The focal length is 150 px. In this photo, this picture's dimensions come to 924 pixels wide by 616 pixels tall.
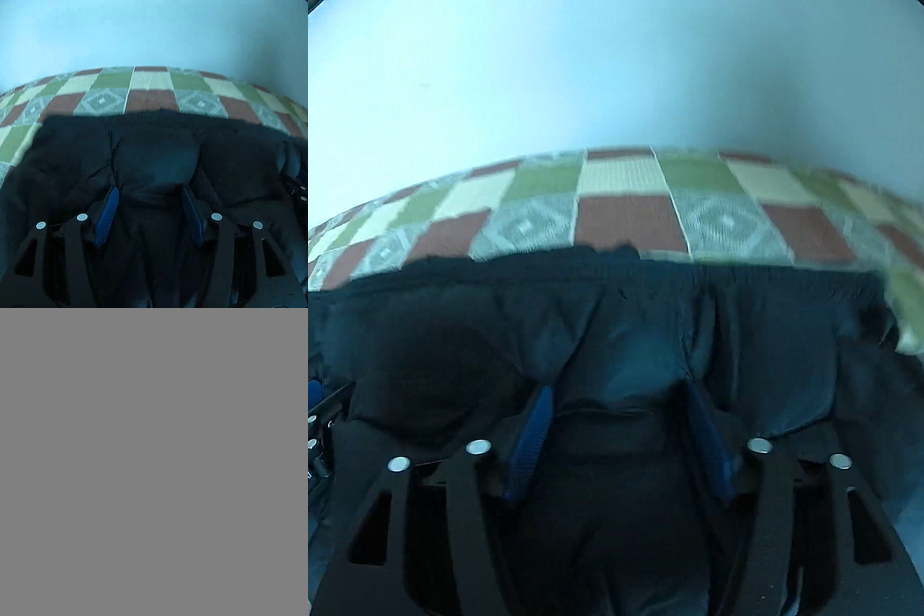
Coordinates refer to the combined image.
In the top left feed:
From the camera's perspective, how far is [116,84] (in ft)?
0.994

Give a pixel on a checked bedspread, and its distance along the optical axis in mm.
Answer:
(149,82), 310 mm

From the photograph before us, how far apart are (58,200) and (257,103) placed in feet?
1.455

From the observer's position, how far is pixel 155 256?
0.081 meters

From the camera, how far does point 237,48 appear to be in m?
0.336

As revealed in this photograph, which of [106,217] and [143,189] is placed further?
[143,189]

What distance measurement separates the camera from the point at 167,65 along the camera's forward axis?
1.344ft

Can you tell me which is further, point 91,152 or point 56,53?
point 56,53

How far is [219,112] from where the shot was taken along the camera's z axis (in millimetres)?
250

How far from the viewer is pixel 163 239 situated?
0.090m

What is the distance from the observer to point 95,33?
32.9 centimetres

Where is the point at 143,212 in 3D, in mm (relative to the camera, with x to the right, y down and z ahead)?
(-8, 44, 105)

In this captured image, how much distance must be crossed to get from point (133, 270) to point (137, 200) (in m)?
0.053

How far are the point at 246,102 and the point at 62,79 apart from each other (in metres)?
0.530

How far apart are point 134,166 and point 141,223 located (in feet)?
0.147

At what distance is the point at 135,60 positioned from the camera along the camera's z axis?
40.4cm

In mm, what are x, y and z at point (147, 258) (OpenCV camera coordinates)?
(-4, 70, 80)
